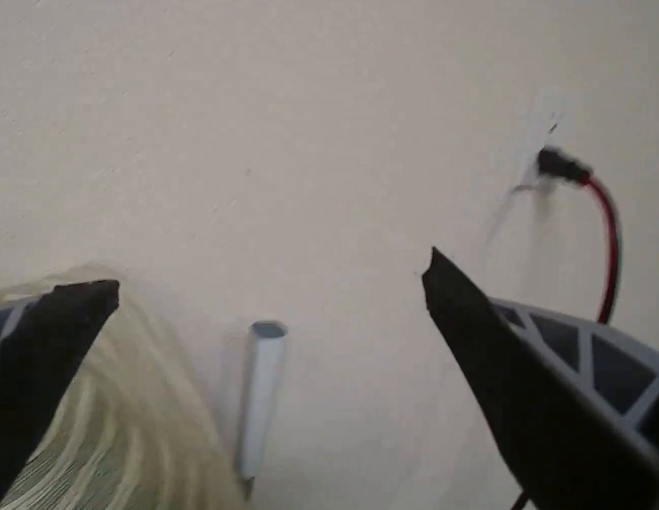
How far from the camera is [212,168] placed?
1.242 feet

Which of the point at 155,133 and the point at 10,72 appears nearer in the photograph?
the point at 10,72

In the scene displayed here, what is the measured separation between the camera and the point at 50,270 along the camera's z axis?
1.171 feet

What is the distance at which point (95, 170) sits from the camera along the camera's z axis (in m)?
0.341

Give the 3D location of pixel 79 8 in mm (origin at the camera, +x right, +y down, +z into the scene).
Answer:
(-168, -164, 289)

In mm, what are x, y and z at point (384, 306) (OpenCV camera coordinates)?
(56, 53, 512)

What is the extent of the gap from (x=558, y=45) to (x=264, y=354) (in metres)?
0.416

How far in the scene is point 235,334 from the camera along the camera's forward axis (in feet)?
1.474

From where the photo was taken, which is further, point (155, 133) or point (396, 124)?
point (396, 124)

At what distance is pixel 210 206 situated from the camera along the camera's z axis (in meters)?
0.391

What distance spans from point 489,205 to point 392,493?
0.379 m

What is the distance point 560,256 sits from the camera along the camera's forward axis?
60.3 cm

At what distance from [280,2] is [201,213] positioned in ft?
0.586

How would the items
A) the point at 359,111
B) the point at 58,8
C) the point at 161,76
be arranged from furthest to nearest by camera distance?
the point at 359,111
the point at 161,76
the point at 58,8

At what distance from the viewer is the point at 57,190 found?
13.17 inches

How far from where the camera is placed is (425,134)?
17.73 inches

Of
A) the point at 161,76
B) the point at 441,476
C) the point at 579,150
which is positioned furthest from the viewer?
the point at 441,476

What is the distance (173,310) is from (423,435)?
0.362m

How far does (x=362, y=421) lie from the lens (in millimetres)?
566

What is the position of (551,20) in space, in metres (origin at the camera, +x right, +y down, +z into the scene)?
(0.227, -0.226, 0.463)

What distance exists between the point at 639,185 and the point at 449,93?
0.343m

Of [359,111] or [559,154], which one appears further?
[559,154]

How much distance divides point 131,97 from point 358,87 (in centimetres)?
18.6
